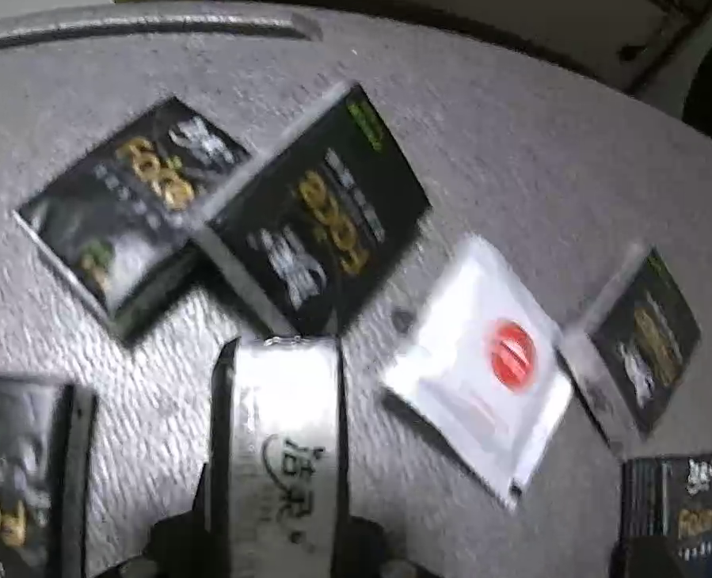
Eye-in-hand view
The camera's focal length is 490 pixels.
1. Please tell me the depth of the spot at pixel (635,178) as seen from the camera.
About 206 millimetres
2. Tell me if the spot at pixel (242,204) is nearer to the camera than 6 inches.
Yes
